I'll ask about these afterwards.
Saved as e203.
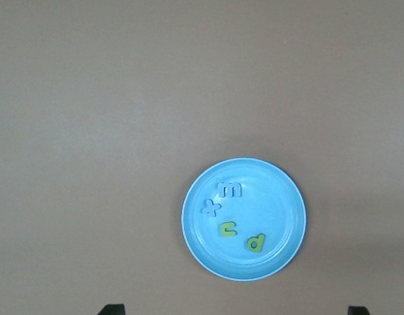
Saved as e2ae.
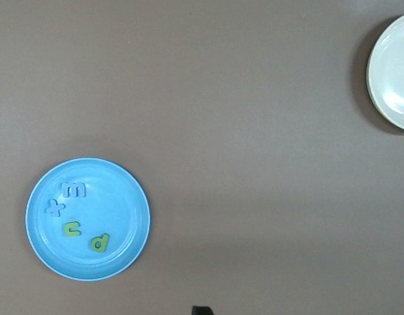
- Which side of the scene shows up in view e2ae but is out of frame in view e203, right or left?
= right
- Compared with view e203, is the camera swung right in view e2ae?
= yes
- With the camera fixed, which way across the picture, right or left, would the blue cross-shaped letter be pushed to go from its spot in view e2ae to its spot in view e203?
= right
